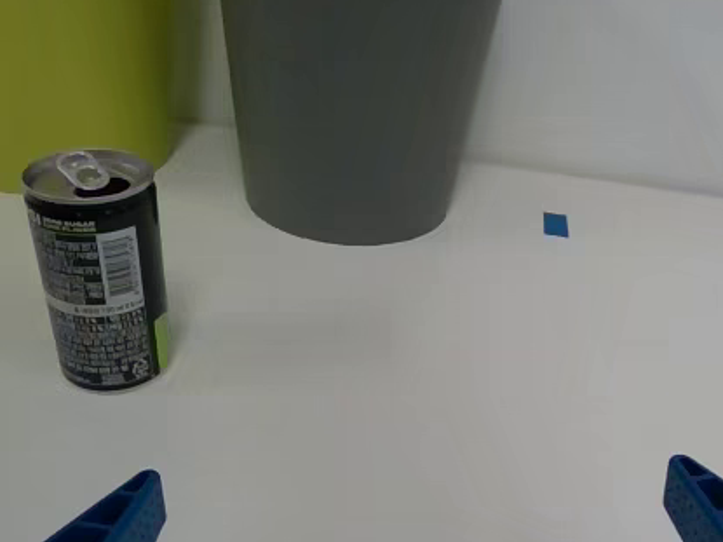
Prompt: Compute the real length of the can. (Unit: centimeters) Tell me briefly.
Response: It's about 11.0 cm long.

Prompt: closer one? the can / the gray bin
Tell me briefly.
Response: The can, by the look of it.

